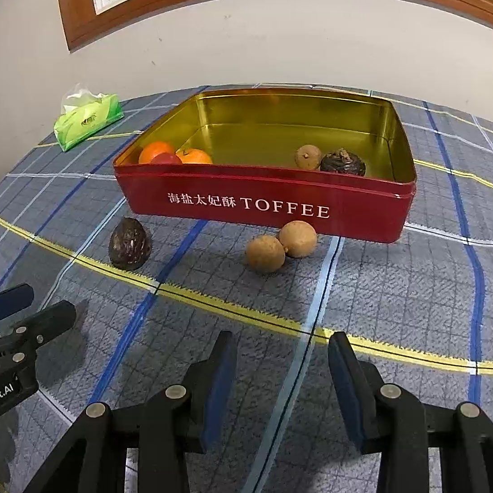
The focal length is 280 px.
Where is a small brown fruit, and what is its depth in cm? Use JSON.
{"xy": [297, 236], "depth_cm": 17.0}
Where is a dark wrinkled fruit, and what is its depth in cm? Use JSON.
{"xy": [129, 244], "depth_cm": 17.0}
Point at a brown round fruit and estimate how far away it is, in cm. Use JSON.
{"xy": [307, 157], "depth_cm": 22.5}
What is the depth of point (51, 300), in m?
0.17
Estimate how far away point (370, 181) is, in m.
0.15
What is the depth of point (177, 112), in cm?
26.1
